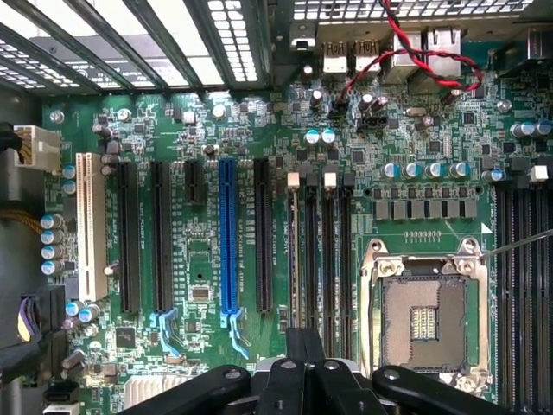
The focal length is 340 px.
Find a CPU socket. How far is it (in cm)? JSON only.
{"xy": [423, 315], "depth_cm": 20.3}
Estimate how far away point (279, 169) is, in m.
0.206
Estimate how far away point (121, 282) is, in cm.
20.4
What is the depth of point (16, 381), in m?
0.199
